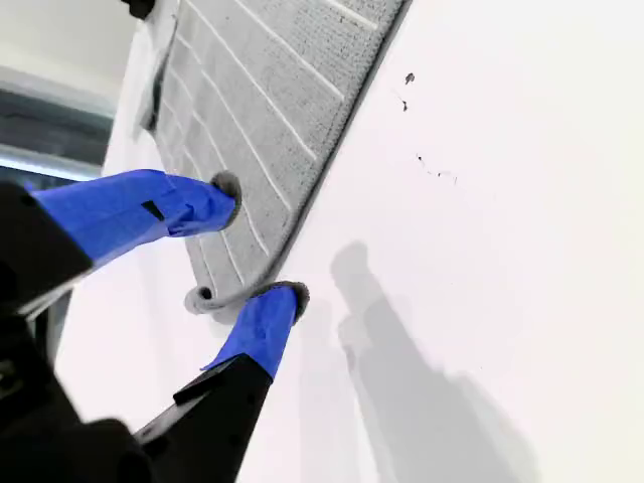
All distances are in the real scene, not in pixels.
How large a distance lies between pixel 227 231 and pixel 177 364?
97 mm

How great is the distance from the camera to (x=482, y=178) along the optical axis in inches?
4.57

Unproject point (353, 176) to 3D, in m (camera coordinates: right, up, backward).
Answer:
(0.010, 0.023, -0.162)

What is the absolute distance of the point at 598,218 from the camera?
0.092 m

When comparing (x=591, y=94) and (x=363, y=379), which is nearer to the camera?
(x=591, y=94)

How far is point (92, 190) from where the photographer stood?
88mm

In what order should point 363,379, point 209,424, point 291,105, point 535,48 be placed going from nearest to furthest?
1. point 209,424
2. point 535,48
3. point 363,379
4. point 291,105

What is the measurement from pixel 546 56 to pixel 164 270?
302mm

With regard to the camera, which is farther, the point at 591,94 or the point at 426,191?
the point at 426,191

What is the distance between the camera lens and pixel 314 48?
0.636 feet

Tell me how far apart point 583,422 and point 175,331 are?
25.6 cm

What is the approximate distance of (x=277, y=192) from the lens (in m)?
0.204

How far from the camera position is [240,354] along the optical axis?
10.2 centimetres

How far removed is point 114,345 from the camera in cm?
44.3

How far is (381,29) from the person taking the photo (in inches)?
6.14

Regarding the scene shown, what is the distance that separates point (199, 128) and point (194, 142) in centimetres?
1.2

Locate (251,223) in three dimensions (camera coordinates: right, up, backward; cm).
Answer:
(-3.6, 0.8, -22.1)

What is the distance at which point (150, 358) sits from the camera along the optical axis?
1.093 ft

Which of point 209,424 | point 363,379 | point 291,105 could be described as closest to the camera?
point 209,424

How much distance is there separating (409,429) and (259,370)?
5.0cm

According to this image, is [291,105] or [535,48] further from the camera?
[291,105]

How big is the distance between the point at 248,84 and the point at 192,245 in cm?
10.8

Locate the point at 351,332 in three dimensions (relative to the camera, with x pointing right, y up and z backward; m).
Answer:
(0.008, -0.030, -0.149)
